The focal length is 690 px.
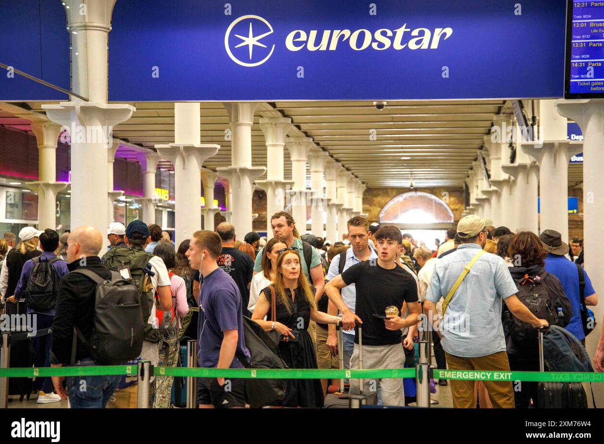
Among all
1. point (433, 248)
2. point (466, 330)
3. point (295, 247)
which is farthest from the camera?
point (433, 248)

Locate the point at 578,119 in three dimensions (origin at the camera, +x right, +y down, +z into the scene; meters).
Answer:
(3.07, -1.13, 7.63)

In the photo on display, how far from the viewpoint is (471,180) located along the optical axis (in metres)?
41.9

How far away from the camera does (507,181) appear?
890 inches

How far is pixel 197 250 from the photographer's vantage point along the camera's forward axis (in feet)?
16.2

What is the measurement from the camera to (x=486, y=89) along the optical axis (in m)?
7.29

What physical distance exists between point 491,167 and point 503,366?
21082 mm

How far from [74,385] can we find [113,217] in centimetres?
2927

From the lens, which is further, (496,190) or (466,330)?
(496,190)

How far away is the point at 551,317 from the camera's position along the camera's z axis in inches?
227

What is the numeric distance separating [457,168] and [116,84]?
33137 millimetres

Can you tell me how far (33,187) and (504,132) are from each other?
14551mm

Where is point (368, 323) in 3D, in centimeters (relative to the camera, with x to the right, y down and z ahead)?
(55, 84, 570)

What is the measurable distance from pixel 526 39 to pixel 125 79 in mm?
4411

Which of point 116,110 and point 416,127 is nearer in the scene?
point 116,110

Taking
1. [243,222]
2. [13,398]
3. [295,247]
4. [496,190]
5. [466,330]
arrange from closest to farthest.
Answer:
1. [466,330]
2. [295,247]
3. [13,398]
4. [243,222]
5. [496,190]

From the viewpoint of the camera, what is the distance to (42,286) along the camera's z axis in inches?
309

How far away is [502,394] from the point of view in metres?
5.34

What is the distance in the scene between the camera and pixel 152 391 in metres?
6.56

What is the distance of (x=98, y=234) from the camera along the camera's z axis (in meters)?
4.92

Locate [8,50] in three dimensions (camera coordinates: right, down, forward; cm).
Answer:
(-331, -194, 775)

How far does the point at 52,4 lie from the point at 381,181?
42055mm
